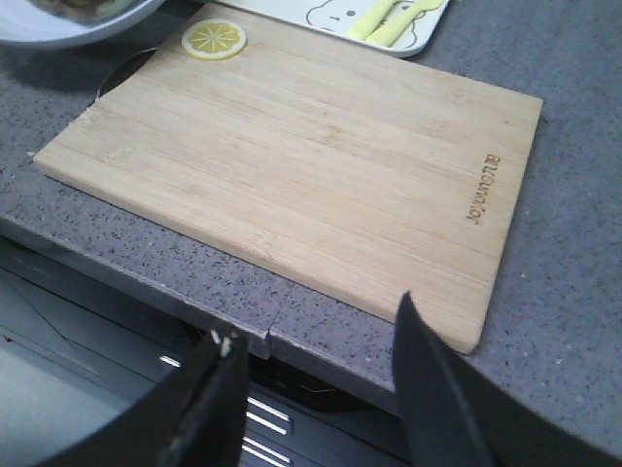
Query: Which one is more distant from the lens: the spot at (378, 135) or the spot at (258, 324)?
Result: the spot at (378, 135)
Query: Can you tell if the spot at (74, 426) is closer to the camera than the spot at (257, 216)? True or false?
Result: false
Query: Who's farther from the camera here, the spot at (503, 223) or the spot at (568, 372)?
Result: the spot at (503, 223)
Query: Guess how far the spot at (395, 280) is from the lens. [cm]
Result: 29.6 centimeters
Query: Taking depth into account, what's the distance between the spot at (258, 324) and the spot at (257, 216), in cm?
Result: 7.2 centimeters
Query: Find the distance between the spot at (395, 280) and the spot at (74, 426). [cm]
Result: 97.3 centimeters
